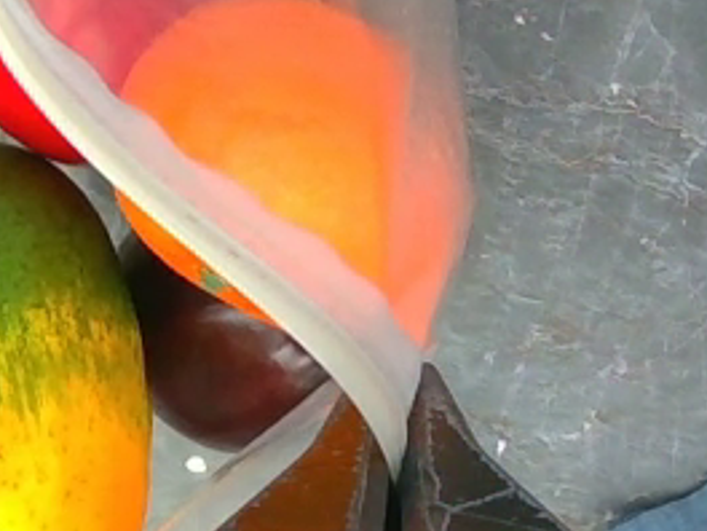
- the spot at pixel (65, 344) vs the spot at pixel (507, 288) farther: the spot at pixel (507, 288)
- farther item, the spot at pixel (660, 9) vs the spot at pixel (148, 390): the spot at pixel (660, 9)
- the spot at pixel (662, 148) distance to camera: 0.360 m
- the spot at pixel (502, 79) to the spot at pixel (662, 148) straight line: 0.063 m
- point-to-point distance the spot at pixel (660, 9)–the spot at pixel (148, 390): 0.214 m
